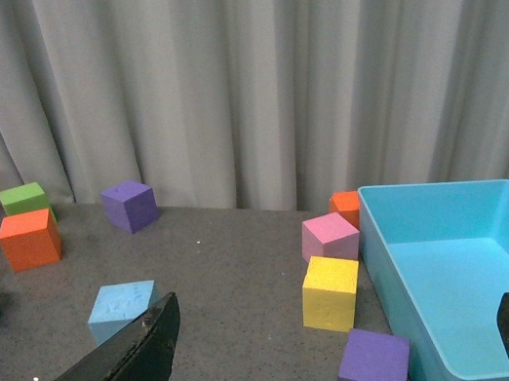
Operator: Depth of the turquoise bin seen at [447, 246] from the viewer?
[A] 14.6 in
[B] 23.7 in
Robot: [B] 23.7 in
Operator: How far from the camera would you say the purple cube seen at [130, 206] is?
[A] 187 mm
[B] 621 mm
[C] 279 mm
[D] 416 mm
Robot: [B] 621 mm
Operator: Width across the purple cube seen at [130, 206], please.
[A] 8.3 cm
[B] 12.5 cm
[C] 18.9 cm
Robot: [A] 8.3 cm
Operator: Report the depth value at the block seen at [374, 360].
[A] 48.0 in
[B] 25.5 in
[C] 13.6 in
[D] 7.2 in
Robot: [C] 13.6 in
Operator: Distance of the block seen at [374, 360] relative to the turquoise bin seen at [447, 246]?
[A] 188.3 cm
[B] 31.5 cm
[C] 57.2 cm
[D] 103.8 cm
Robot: [B] 31.5 cm
